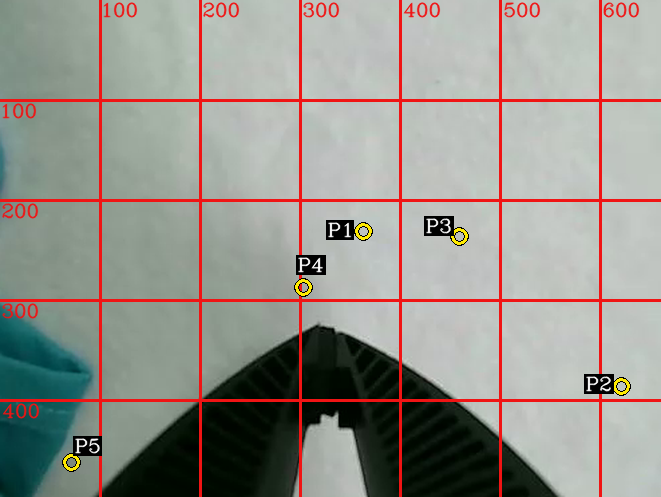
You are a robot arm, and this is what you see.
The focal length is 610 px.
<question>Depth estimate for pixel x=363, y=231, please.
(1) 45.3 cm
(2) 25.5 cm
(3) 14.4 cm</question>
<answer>(3)</answer>
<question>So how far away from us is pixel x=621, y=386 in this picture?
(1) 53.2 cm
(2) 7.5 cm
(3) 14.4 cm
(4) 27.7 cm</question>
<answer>(3)</answer>
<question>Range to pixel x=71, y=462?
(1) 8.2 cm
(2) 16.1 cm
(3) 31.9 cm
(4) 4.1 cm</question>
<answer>(2)</answer>
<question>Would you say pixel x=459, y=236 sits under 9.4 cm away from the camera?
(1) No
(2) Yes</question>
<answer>(1)</answer>
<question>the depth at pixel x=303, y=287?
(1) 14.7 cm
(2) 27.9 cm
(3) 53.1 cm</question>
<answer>(1)</answer>
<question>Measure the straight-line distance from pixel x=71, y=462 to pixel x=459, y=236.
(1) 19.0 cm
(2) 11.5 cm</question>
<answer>(2)</answer>
